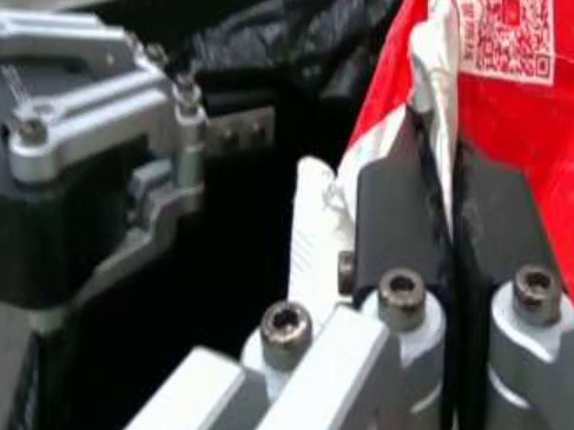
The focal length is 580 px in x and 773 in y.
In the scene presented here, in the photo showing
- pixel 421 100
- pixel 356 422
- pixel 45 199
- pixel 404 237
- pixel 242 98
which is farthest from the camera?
pixel 242 98

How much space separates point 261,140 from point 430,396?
12.4 cm

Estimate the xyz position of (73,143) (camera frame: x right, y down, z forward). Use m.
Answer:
(-0.055, -0.015, 0.160)

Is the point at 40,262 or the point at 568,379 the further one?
the point at 40,262

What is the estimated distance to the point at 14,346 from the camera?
0.630m

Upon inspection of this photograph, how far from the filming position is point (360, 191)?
0.369ft

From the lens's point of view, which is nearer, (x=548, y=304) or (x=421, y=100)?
(x=548, y=304)

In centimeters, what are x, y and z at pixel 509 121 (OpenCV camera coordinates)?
(5.7, -1.8, 14.0)

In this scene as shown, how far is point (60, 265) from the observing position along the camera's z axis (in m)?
0.166

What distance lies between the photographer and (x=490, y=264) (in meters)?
0.095

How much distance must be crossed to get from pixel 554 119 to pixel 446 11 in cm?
3.9

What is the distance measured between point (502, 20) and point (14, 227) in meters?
0.129

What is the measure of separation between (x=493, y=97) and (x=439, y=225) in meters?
0.048

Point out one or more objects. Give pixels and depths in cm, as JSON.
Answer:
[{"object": "red-and-white crumpled wrapper", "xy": [567, 161], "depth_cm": 14.0}]

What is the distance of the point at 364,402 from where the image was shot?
7.5 centimetres

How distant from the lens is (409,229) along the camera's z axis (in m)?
0.104

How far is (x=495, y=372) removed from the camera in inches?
3.57

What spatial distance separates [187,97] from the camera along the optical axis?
0.193 m
